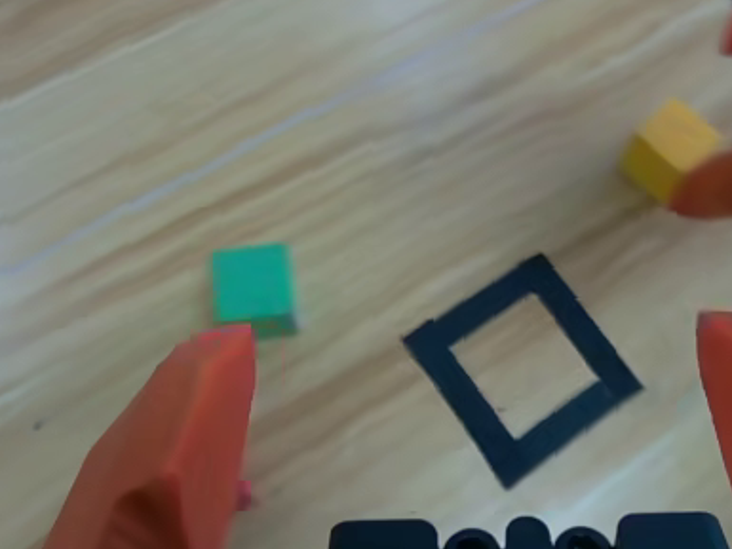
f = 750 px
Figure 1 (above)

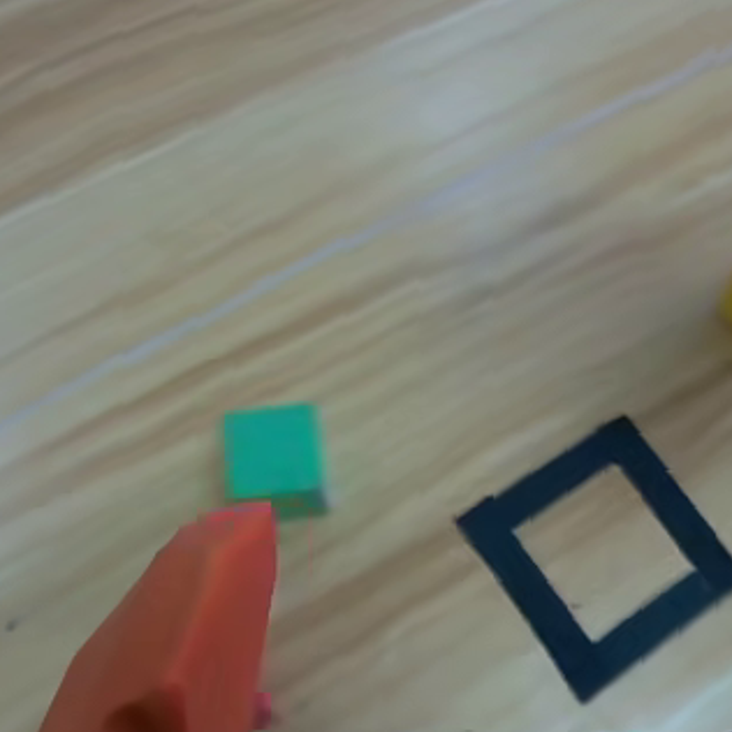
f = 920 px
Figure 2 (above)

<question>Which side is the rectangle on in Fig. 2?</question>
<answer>Right.</answer>
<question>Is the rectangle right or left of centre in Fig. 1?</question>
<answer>Right.</answer>
